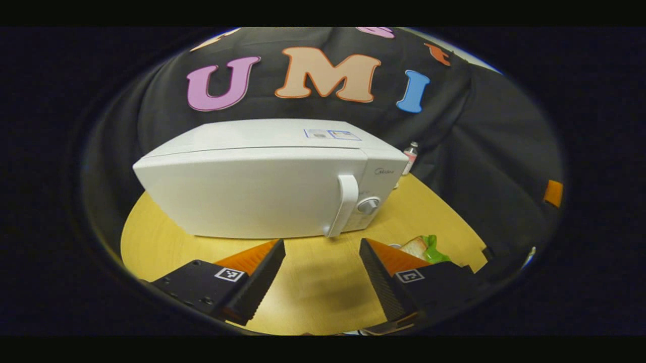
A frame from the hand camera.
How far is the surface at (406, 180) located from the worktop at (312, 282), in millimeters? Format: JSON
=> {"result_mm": 566}
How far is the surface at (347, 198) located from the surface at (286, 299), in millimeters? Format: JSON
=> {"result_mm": 225}
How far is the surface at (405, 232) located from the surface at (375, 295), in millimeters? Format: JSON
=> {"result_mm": 211}
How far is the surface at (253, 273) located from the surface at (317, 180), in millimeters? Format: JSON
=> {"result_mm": 148}
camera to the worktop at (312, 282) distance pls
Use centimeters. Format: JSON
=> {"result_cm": 24.1}
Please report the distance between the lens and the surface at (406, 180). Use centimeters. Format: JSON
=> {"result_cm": 61.0}
